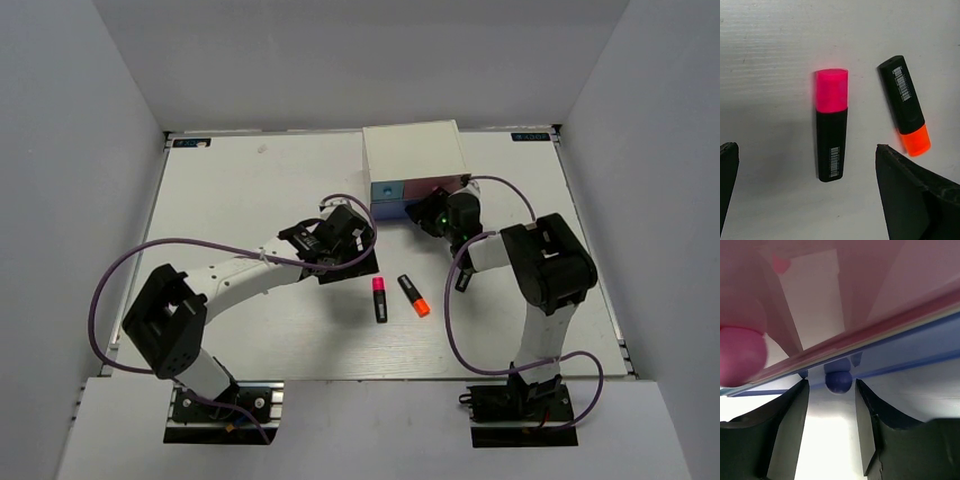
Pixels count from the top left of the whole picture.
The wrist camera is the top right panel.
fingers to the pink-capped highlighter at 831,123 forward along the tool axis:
5.9 centimetres
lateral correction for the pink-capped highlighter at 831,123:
Right
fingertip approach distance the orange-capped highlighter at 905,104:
8.6 centimetres
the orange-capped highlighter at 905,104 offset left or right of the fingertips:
Right 8.6 centimetres
